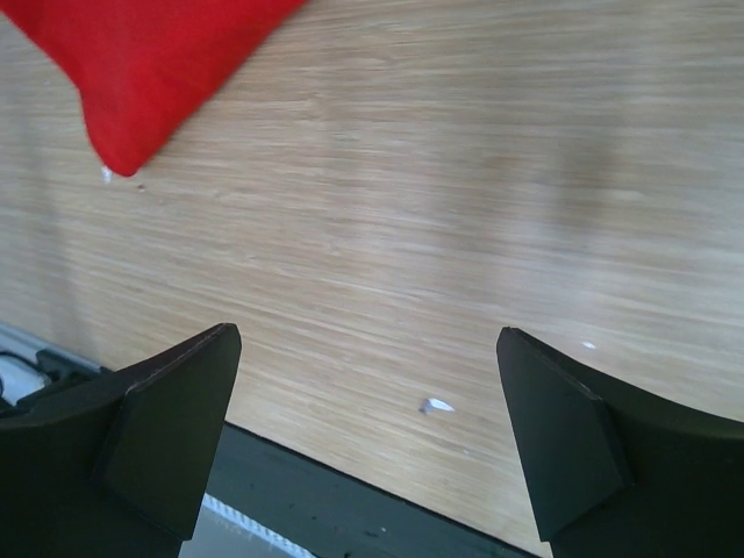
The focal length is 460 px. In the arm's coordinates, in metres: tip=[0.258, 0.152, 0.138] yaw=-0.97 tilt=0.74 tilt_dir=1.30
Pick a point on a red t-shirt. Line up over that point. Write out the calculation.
Red t-shirt: pixel (140, 70)
Going straight down, the gripper lands at: (482, 248)
Gap right in the image ~ -0.231 m
Gap up in the image ~ 0.098 m
Image right, in the arm's axes = (cos(yaw), sin(yaw)) = (cos(-0.97), sin(-0.97)) = (0.565, -0.825)
Image up, in the arm's axes = (-sin(yaw), cos(yaw)) = (0.825, 0.565)
Move = gap right * image right + gap up * image up = -0.231 * (0.565, -0.825) + 0.098 * (0.825, 0.565) = (-0.050, 0.246) m
Target = tip + move = (0.258, 0.152) + (-0.050, 0.246) = (0.208, 0.398) m
Distance to move = sqrt((-0.050)**2 + 0.246**2) = 0.251 m
Lined up before moving (within 0.02 m)? 0.251 >= 0.02, so no
